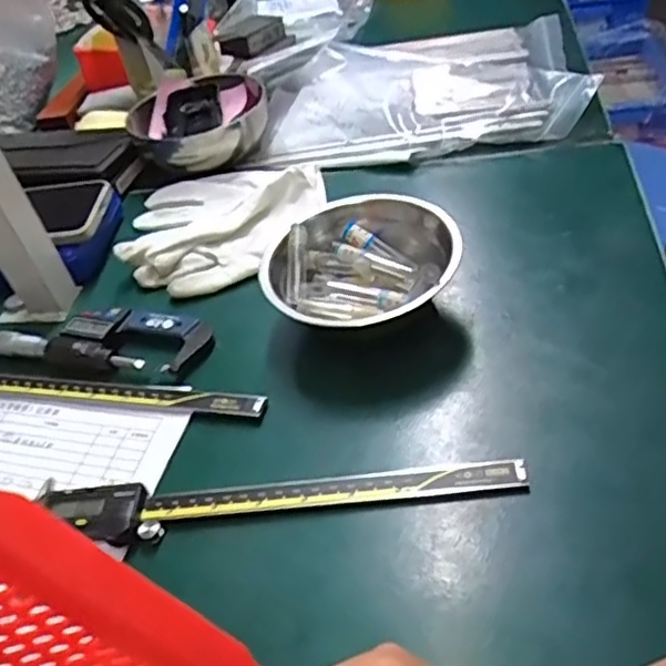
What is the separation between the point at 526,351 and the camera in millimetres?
424

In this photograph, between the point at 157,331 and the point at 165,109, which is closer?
the point at 157,331

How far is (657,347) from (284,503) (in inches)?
9.23

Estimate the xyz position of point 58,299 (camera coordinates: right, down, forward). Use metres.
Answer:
(-0.213, -0.026, 0.534)

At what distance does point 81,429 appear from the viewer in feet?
1.466

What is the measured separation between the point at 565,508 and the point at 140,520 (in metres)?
0.226

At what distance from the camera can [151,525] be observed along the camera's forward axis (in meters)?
0.375

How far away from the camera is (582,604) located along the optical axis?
322 mm

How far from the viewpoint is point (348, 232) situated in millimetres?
492

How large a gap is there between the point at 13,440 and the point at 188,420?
0.121m

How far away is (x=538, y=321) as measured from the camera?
443 mm

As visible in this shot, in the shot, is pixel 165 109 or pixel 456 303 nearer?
pixel 456 303

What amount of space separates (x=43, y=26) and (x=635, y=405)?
76.2cm

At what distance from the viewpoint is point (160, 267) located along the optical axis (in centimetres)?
54.2

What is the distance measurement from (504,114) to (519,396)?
1.046 feet

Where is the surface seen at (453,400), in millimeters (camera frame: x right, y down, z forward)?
(72, 40, 409)

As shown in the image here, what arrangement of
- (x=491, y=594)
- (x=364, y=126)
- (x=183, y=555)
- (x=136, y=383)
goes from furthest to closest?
1. (x=364, y=126)
2. (x=136, y=383)
3. (x=183, y=555)
4. (x=491, y=594)

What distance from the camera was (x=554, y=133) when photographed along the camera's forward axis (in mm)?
588

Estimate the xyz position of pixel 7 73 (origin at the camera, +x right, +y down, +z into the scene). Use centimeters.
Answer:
(-37.8, -30.1, 79.9)

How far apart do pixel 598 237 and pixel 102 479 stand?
1.207 ft

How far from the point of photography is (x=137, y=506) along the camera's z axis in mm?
384

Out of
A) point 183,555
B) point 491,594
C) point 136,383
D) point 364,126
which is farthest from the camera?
point 364,126

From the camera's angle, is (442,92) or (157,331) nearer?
(157,331)
